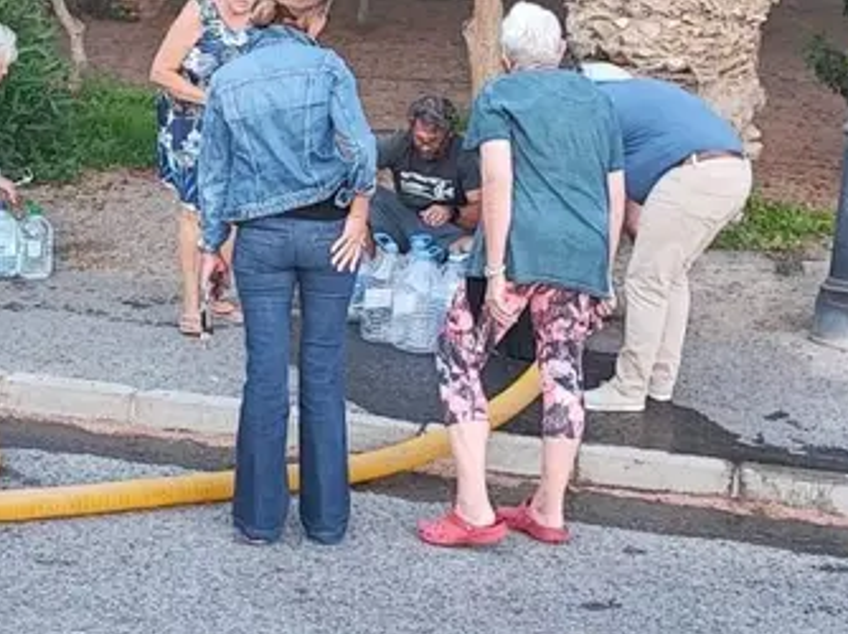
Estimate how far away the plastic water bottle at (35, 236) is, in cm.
981.2
